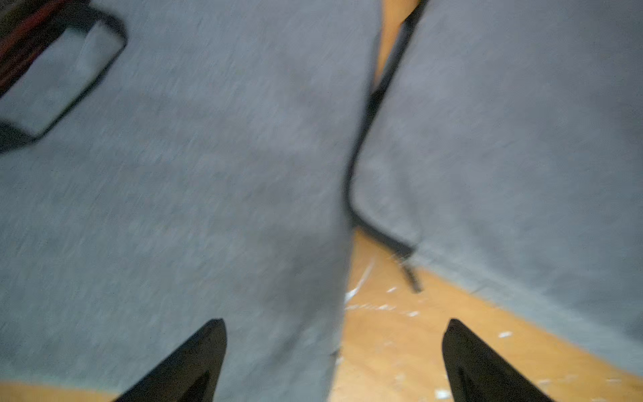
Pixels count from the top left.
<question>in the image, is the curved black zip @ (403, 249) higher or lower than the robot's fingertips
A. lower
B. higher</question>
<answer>B</answer>
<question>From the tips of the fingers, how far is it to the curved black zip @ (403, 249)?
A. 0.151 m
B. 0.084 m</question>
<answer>B</answer>
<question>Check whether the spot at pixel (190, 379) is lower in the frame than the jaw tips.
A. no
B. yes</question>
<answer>B</answer>
